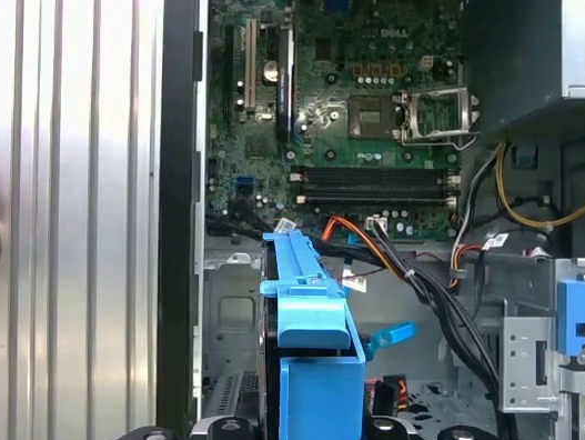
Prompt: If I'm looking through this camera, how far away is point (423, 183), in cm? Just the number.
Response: 42.2

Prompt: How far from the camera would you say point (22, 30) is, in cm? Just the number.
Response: 43.9

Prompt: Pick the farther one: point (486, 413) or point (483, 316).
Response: point (483, 316)

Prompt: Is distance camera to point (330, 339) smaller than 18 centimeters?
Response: Yes

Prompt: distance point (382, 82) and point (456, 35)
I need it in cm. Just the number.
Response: 9.1

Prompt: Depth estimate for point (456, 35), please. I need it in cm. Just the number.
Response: 44.0

